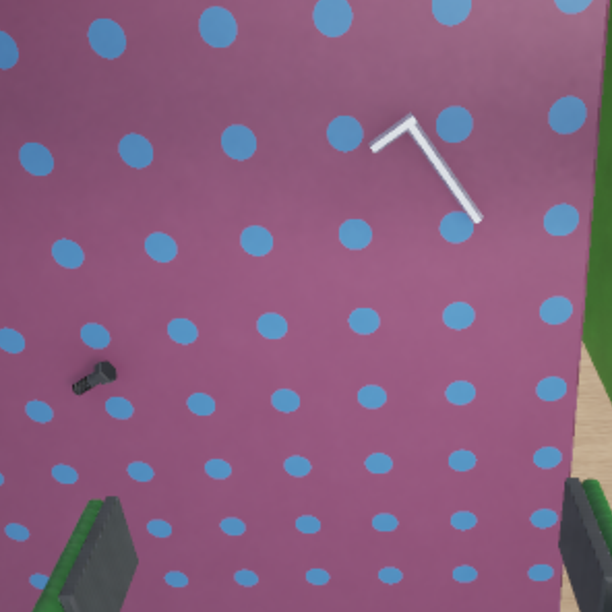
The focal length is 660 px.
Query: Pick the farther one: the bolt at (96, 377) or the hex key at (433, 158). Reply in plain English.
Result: The bolt, it's more distant.
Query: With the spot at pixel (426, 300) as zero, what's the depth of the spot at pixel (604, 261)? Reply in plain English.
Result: Just about 55.4 centimetres.
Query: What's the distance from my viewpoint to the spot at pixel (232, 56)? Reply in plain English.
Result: Depth: 30.8 centimetres.
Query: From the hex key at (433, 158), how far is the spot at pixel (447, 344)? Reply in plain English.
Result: I'd say 10.9 centimetres.
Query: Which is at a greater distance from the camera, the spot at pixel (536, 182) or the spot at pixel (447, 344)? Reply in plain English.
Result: The spot at pixel (447, 344).
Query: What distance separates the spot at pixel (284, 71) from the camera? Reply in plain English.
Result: Maybe 30.8 centimetres.
